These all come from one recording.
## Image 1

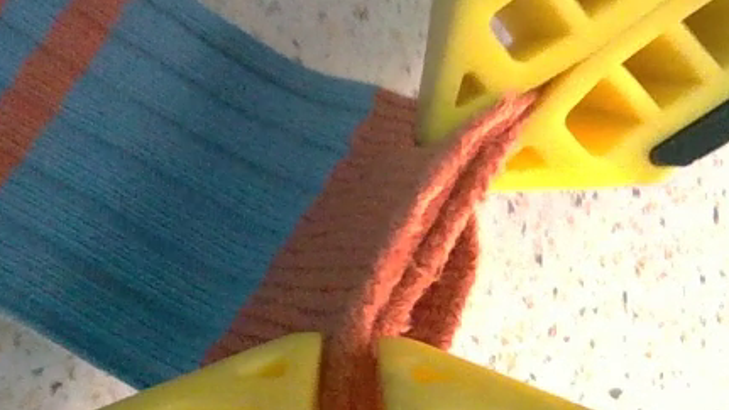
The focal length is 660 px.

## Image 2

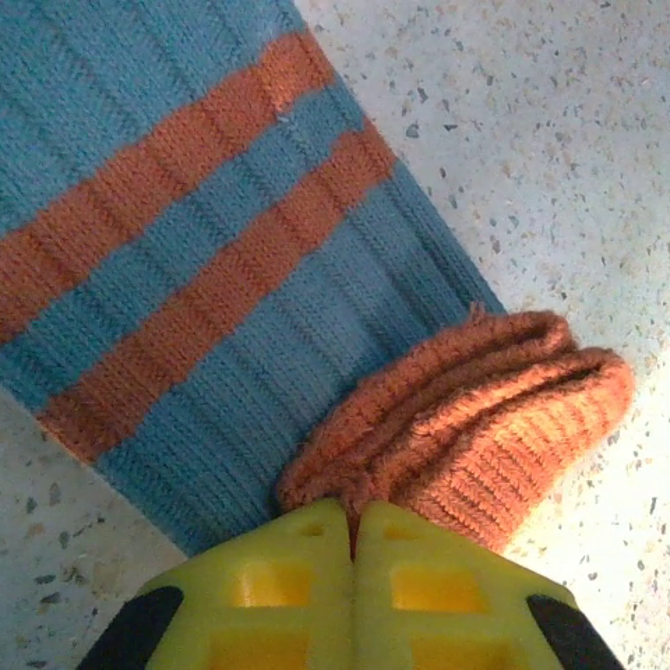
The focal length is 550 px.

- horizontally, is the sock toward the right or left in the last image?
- left
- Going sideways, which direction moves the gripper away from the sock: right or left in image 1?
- right
